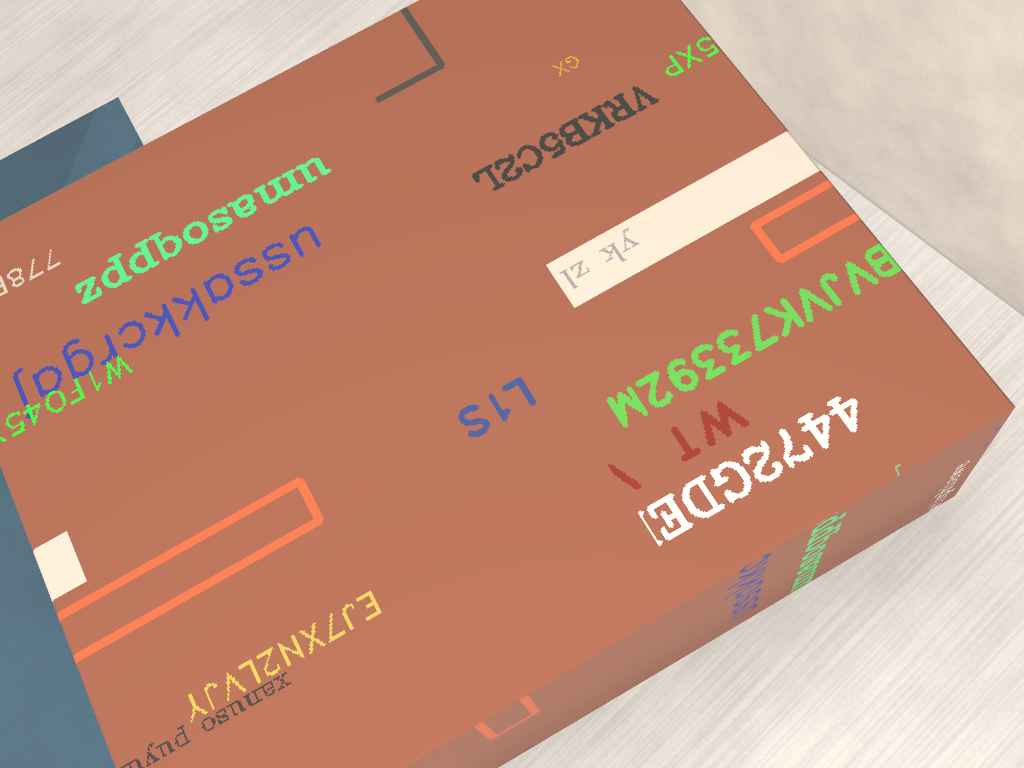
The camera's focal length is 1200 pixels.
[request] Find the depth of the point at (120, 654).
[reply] about 10.0 inches
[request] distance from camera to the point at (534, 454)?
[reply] about 10.2 inches
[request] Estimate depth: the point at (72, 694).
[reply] about 12.5 inches
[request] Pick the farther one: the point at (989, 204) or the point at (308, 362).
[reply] the point at (989, 204)
